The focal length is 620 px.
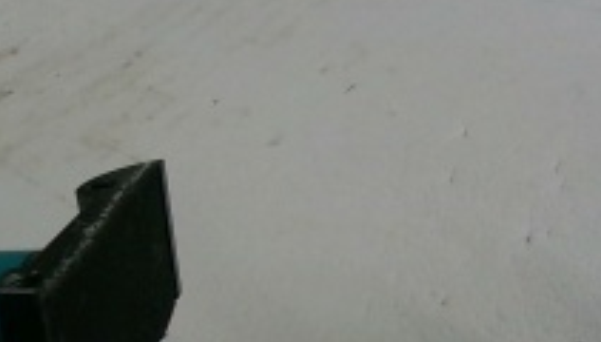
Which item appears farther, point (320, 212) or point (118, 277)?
point (320, 212)

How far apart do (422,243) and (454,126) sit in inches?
1.74

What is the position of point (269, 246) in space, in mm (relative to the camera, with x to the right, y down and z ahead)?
(-7, 19, 154)

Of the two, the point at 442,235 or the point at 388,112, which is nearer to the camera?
the point at 442,235

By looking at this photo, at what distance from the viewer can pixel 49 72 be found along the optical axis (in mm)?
235

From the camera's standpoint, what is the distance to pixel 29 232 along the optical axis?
6.80 inches

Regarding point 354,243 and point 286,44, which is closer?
point 354,243

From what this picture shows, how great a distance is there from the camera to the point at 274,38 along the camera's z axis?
8.91 inches

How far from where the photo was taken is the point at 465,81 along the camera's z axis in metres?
0.189

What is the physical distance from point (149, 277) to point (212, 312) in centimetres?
4.6

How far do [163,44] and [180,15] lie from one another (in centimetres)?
2.0

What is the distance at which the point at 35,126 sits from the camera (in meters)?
0.210

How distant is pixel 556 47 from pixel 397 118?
0.059m

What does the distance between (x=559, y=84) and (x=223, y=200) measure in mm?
103

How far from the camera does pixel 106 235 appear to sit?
8.6cm

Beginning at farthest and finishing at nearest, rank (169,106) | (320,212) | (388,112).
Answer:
(169,106) > (388,112) > (320,212)

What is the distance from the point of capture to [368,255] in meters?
0.146

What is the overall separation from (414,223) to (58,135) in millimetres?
120

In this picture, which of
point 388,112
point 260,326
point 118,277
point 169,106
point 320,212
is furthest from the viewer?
point 169,106

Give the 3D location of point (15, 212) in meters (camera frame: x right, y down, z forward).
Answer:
(-0.080, 0.012, 0.180)

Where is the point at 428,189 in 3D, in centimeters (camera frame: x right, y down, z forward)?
(3.3, 0.5, 15.8)

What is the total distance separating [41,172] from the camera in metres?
0.192

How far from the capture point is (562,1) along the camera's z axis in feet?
0.696
